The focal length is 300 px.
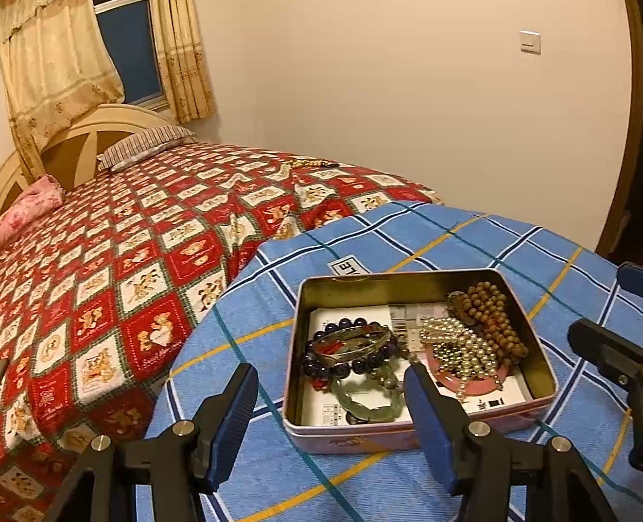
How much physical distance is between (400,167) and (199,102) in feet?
4.763

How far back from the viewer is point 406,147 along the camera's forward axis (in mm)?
1419

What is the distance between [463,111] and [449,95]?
9.7cm

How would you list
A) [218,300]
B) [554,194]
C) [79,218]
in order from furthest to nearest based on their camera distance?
1. [554,194]
2. [79,218]
3. [218,300]

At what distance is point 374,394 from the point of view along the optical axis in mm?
217

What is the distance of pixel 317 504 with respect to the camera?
14.8cm

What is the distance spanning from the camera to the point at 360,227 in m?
0.406

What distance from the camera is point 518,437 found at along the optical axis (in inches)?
6.34

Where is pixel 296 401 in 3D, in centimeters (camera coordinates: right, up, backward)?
(-1.8, -10.1, -19.9)

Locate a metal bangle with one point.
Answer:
[351, 345]

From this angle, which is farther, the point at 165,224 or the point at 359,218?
the point at 165,224

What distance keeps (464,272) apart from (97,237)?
2.564 ft

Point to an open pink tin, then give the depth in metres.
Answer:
[534,370], 0.182 metres

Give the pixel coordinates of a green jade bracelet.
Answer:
[365,403]

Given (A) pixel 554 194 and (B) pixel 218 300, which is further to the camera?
(A) pixel 554 194

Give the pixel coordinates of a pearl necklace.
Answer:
(460, 345)

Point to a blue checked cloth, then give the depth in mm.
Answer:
[326, 506], 147 mm

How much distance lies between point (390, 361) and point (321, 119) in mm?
1831

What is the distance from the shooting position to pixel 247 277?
0.341 metres

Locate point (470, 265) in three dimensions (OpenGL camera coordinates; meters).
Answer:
(0.179, -0.002, -0.329)

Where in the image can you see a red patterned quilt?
(107, 273)

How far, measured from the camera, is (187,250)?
43.1cm

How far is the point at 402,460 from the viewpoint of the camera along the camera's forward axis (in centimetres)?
16.9
